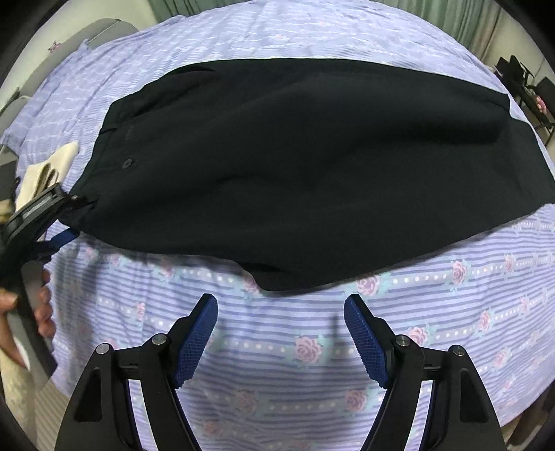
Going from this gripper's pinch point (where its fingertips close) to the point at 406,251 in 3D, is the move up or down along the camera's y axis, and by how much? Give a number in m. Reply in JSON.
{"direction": "up", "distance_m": 0.028}

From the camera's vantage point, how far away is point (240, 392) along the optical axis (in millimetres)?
128

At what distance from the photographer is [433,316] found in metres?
0.124

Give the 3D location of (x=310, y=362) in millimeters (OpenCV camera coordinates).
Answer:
(21, 85, 129)

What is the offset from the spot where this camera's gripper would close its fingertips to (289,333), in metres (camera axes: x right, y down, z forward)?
(0.005, 0.029, 0.008)

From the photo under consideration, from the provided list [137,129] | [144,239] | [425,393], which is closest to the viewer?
[425,393]

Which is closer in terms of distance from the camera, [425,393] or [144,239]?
[425,393]

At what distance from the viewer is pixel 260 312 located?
5.68 inches

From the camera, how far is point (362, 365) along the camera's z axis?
123mm

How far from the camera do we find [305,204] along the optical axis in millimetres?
154

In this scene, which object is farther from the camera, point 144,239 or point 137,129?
point 137,129

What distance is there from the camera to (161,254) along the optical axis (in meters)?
0.159

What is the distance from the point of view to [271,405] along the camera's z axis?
0.123m

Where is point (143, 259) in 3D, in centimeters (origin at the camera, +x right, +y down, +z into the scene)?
(-12.7, 1.9, 16.8)

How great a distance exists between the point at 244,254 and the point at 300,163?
82 millimetres

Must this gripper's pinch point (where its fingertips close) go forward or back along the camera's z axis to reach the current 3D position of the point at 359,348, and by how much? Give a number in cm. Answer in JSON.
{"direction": "back", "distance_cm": 3.9}

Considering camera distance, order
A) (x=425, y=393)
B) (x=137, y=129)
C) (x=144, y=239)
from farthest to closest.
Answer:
(x=137, y=129)
(x=144, y=239)
(x=425, y=393)

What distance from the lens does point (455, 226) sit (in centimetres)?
13.3

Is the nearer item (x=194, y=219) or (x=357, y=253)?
(x=357, y=253)

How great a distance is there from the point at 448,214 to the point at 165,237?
0.781ft

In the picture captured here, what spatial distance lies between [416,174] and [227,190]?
0.160 metres

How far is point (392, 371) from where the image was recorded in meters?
0.061

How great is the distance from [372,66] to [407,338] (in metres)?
0.297

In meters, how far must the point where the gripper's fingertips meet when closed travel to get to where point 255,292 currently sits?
0.027

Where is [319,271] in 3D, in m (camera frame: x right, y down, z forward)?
(0.026, 0.021, 0.138)

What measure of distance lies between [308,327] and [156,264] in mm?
136
